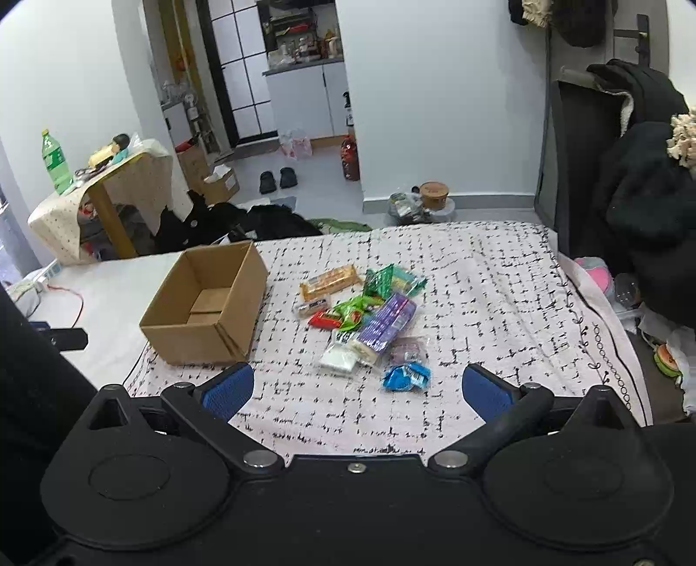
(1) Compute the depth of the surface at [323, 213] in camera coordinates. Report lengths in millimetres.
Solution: Around 1716 millimetres
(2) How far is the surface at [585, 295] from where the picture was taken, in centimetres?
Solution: Around 41.3 centimetres
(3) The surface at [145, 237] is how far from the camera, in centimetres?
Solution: Around 147.1 centimetres
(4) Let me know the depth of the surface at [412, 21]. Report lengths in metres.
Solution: Around 0.998 metres
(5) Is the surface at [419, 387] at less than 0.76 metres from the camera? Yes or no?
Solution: Yes
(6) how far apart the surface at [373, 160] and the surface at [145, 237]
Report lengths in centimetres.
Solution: Around 127.0 centimetres
